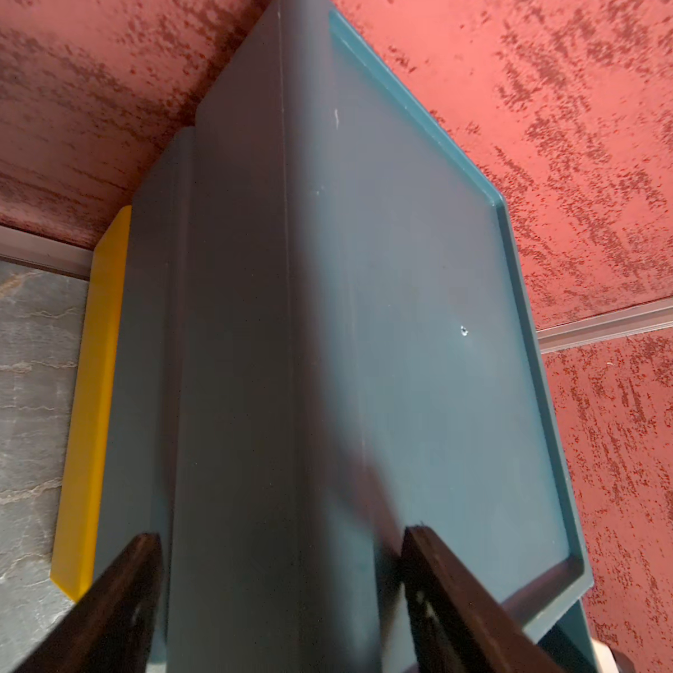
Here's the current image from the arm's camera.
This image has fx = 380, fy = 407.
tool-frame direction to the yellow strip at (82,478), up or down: down
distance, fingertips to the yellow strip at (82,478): 0.152 m
